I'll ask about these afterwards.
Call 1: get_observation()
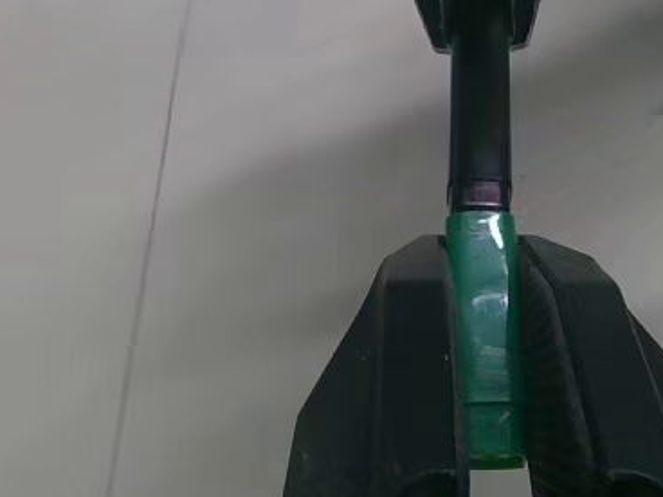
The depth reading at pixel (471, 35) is 0.10 metres.
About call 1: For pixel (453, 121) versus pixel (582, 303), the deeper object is pixel (453, 121).
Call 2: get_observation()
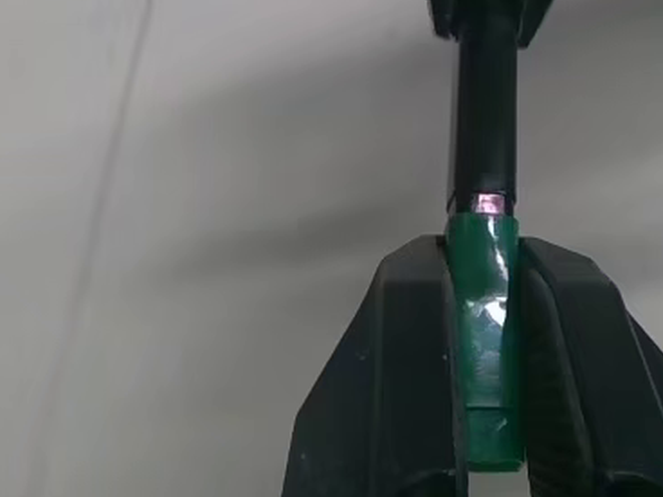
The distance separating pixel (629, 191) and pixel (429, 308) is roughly 0.11 metres.
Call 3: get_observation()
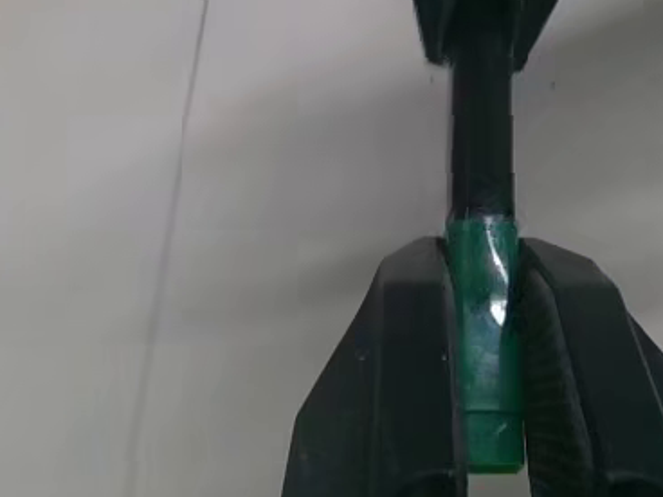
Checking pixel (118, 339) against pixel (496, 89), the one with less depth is pixel (496, 89).
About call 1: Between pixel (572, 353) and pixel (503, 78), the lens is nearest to pixel (572, 353).
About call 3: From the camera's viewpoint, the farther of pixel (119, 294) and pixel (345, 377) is pixel (119, 294).
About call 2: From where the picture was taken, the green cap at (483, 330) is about 0.09 metres away.
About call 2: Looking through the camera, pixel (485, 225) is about 0.09 metres away.
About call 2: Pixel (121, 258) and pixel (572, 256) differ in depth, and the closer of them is pixel (572, 256).
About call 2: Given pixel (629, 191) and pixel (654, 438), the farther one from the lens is pixel (629, 191).
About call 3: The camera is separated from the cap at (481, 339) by 0.09 metres.
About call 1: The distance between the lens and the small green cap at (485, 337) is 0.09 metres.
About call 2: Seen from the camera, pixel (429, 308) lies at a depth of 0.08 metres.
